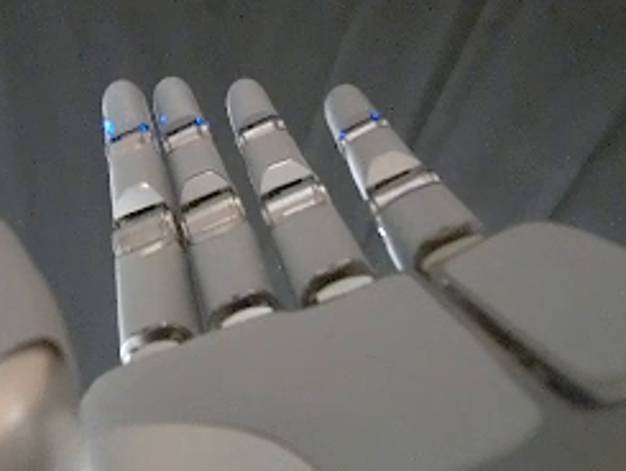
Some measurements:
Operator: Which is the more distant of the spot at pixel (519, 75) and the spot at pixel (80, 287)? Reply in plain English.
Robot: That would be the spot at pixel (80, 287).
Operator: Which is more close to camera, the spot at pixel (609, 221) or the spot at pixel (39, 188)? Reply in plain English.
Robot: The spot at pixel (609, 221) sits closer.
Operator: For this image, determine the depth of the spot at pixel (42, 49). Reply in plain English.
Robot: Approximately 67.9 centimeters.
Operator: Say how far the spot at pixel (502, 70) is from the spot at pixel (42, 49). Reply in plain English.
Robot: approx 54.9 centimeters
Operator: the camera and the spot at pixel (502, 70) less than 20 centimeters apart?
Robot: Nope
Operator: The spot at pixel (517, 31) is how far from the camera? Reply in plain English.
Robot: That's 44.4 centimeters.
